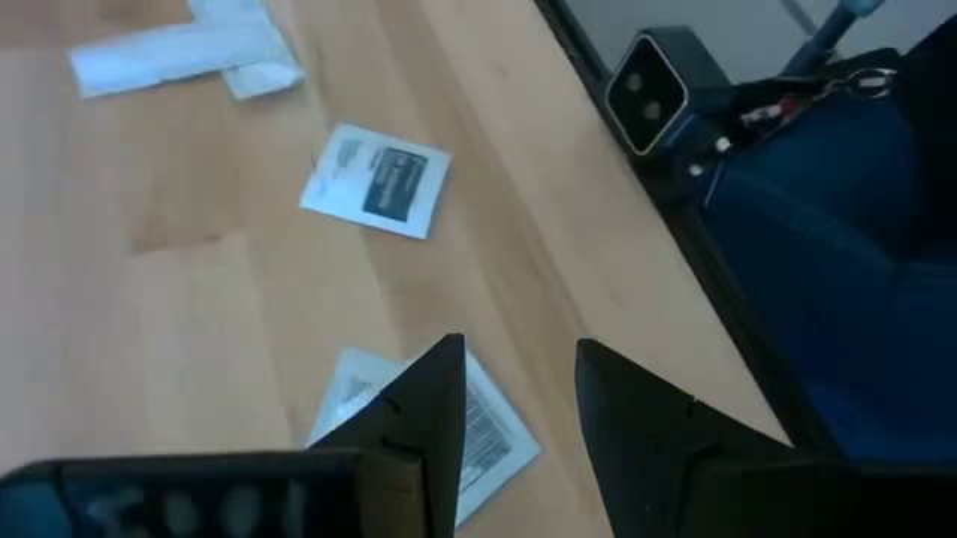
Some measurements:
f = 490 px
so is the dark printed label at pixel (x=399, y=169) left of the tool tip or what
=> Yep.
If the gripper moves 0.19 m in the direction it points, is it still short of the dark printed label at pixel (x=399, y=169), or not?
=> Nope.
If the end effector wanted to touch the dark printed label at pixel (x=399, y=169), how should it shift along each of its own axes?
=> Left 0.049 m / up 0.024 m / forward 0.130 m.
